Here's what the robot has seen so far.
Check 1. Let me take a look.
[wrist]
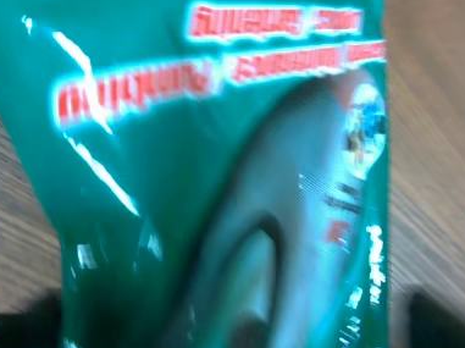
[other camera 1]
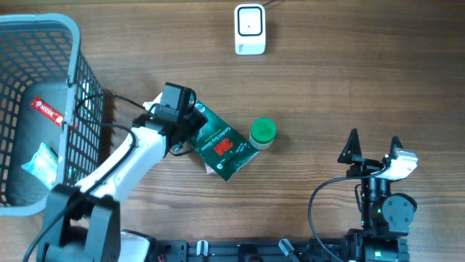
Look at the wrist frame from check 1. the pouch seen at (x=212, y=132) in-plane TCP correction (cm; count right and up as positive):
(-0.6, +3.6)
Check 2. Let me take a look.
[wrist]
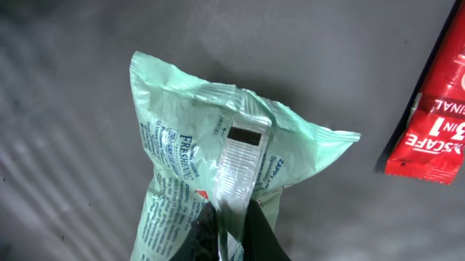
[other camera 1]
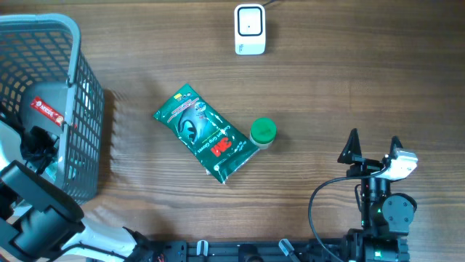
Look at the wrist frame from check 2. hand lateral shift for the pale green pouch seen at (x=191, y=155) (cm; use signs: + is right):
-1.6
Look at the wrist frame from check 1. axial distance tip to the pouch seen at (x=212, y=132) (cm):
2.4
